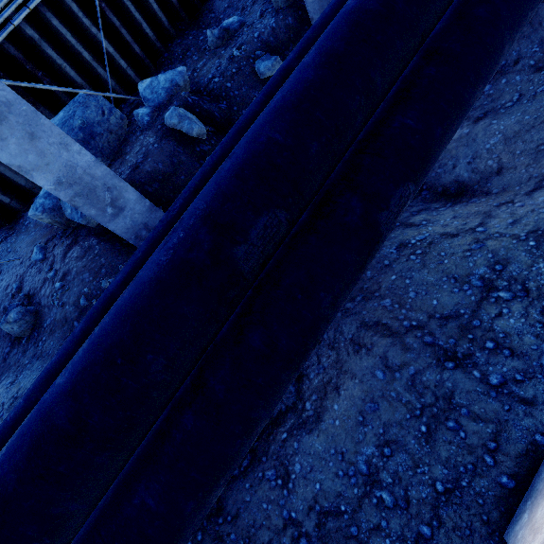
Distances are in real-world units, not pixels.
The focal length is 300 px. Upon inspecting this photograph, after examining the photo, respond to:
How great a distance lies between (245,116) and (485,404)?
3.51 metres

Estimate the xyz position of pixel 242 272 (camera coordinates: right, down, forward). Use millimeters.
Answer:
(-189, -2, 1915)

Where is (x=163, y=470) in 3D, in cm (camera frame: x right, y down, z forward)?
(-71, 129, 198)

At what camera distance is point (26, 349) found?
4778 millimetres

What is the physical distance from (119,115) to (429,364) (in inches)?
259

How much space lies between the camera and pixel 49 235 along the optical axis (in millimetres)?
5401

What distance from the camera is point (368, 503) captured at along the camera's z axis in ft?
7.86

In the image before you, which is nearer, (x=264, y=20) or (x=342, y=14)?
(x=342, y=14)

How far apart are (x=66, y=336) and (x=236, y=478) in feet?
11.1

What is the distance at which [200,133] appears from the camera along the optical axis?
17.1ft

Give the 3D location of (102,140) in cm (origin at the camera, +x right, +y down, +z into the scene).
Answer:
(-318, -247, 551)

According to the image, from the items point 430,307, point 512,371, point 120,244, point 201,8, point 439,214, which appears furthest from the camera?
point 201,8

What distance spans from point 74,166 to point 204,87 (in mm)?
3888

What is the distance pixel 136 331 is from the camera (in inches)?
68.3

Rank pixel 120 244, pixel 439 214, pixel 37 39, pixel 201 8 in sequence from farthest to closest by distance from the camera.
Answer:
1. pixel 201 8
2. pixel 37 39
3. pixel 120 244
4. pixel 439 214

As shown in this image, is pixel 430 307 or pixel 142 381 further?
pixel 430 307

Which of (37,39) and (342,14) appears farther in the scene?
(37,39)

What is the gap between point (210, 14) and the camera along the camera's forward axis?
724 cm

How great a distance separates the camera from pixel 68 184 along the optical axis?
3.29m

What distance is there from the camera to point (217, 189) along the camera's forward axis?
6.25ft

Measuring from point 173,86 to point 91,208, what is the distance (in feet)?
11.6

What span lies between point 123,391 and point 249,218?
1.24 m

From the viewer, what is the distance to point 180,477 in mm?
1970
